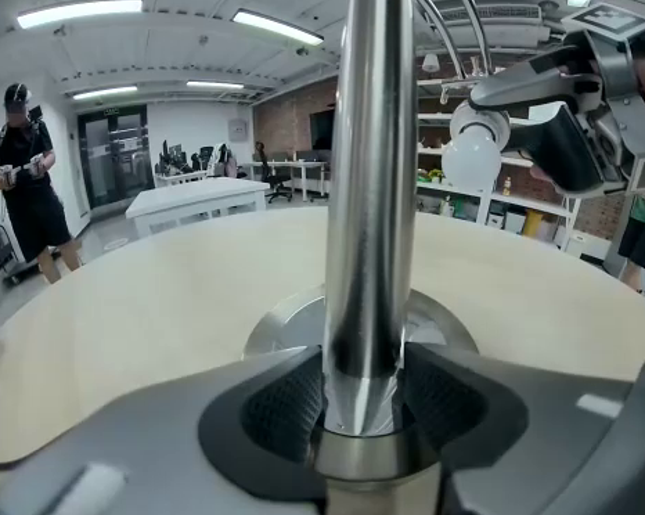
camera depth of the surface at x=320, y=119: 3.56 metres
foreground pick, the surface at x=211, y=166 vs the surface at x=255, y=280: the surface at x=255, y=280
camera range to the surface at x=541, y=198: 1.71 metres
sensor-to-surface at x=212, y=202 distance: 0.86 metres
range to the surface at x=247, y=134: 5.52 metres
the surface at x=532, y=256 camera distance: 0.25 metres
